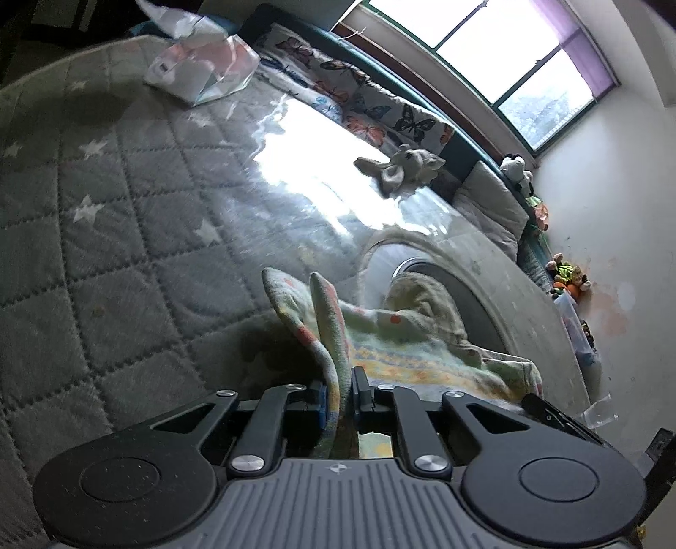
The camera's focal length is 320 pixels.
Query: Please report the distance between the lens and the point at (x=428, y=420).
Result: The camera sees the point at (x=428, y=420) at a depth of 7.9 centimeters.
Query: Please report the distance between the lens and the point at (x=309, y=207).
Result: The camera sees the point at (x=309, y=207) at a depth of 28.1 centimeters.
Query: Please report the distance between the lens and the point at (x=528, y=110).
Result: The camera sees the point at (x=528, y=110) at a depth of 203.0 centimeters.
